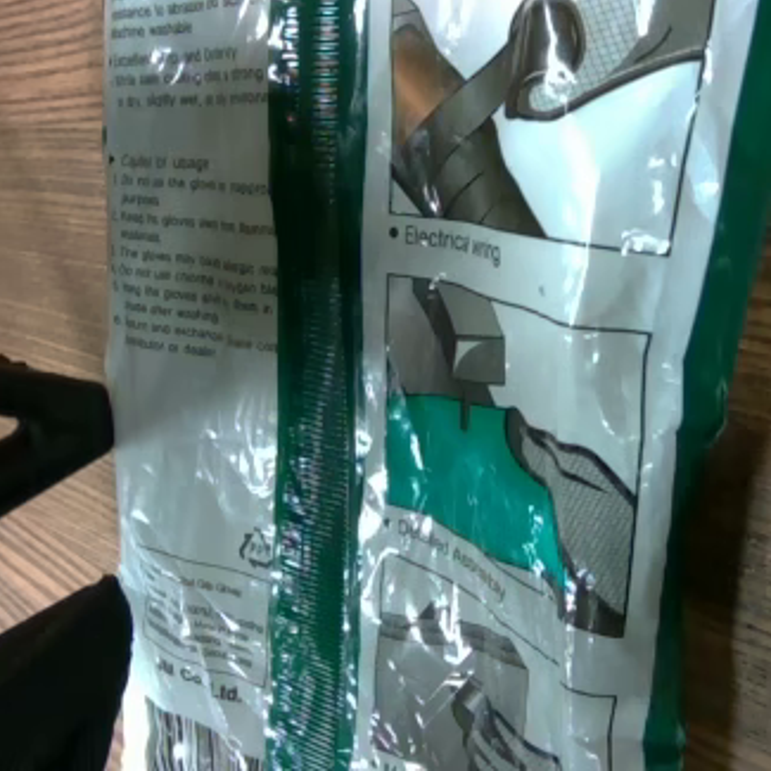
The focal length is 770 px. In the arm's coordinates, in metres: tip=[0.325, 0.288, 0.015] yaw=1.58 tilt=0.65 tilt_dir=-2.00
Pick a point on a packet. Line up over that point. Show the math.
Packet: at (451, 107)
Spot straight below the gripper: (501, 602)
Gap right in the image ≈ -0.005 m
Gap up in the image ≈ 0.063 m
Image right, in the arm's axes = (cos(yaw), sin(yaw)) = (cos(1.58), sin(1.58)) = (-0.009, 1.000)
Image up, in the arm's axes = (-sin(yaw), cos(yaw)) = (-1.000, -0.009)
Move = gap right × image right + gap up × image up = -0.005 × (-0.009, 1.000) + 0.063 × (-1.000, -0.009) = (-0.063, -0.006) m
Goal = tip + move = (0.325, 0.288) + (-0.063, -0.006) = (0.262, 0.282) m
Distance to move = √((-0.063)² + (-0.006)²) = 0.063 m
Lined up before the move (within 0.02 m)? 0.063 ≥ 0.02, so no
